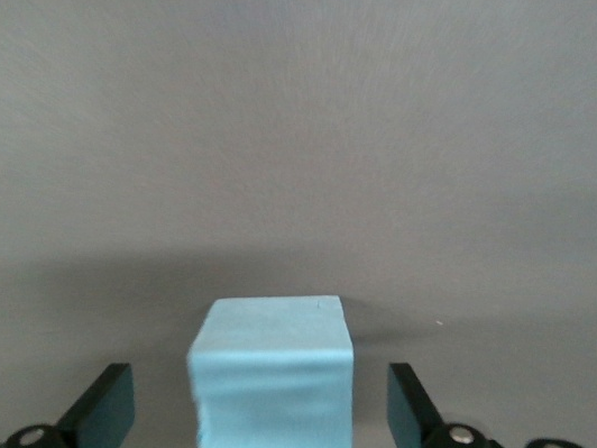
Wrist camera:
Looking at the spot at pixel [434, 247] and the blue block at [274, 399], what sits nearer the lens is the blue block at [274, 399].
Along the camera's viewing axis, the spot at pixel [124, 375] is 142 millimetres out.
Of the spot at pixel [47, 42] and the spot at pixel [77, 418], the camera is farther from the spot at pixel [47, 42].
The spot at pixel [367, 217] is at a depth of 214 millimetres.
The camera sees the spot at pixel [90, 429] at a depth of 118 millimetres.
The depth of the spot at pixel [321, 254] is 216 millimetres.
